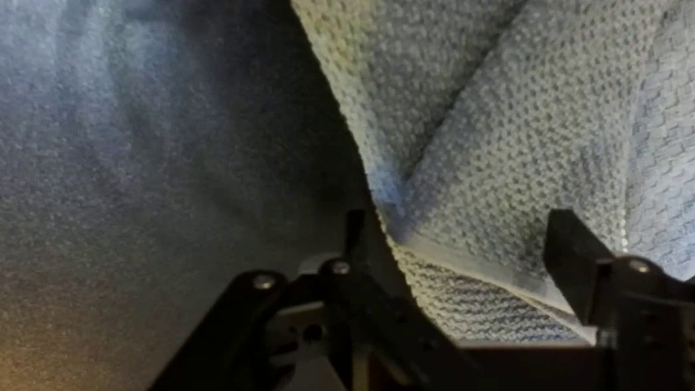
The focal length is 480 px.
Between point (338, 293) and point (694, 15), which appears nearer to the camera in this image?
point (338, 293)

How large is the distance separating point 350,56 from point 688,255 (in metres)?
0.189

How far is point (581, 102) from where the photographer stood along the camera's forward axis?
156mm

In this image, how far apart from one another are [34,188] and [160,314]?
0.060 meters

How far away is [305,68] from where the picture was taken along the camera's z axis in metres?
0.165

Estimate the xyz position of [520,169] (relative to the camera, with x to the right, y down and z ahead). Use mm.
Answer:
(57, -9, 157)

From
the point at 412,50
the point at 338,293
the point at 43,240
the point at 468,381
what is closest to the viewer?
the point at 468,381

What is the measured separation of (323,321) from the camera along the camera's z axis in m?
0.116

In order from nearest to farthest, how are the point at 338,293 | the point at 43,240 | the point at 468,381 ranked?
the point at 468,381 < the point at 338,293 < the point at 43,240

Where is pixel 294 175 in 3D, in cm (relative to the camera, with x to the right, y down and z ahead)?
(-1.9, -0.7, 17.7)

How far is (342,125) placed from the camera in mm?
175

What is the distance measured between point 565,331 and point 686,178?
0.087 m

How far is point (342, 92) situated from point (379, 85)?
0.012 meters

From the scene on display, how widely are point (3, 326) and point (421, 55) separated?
6.59 inches

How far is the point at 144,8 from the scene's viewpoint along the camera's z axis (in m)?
0.148

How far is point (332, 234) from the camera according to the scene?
0.188 meters

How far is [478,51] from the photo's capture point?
14.9 cm

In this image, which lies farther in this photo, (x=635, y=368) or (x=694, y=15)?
(x=694, y=15)

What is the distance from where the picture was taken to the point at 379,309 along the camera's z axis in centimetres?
9.8

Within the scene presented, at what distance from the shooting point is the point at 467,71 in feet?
0.493

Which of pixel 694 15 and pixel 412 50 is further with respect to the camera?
pixel 694 15

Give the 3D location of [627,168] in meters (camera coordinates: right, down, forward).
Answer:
(0.106, -0.010, 0.178)

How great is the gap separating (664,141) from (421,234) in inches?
4.71
